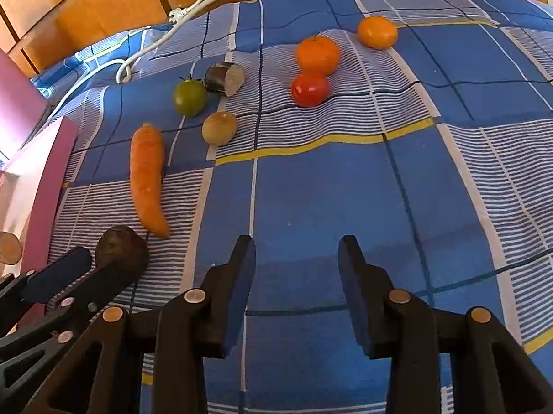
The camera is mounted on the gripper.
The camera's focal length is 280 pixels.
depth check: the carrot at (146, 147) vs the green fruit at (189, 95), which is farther the green fruit
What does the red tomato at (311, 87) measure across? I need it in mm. 30 mm
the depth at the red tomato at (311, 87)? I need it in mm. 208 mm
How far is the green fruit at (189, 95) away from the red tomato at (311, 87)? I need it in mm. 107 mm
